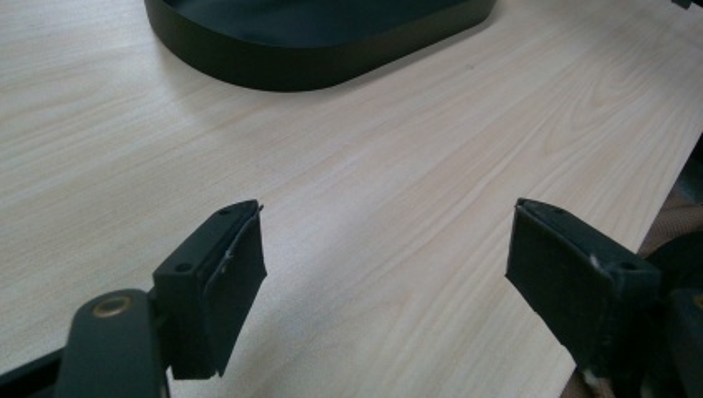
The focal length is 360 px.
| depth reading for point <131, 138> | 17 cm. |
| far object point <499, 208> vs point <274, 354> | Point <499, 208>. |
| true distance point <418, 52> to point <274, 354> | 21 cm. |
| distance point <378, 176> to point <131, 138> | 12 cm. |
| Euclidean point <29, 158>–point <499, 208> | 22 cm. |
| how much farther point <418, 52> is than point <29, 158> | 10 cm. |
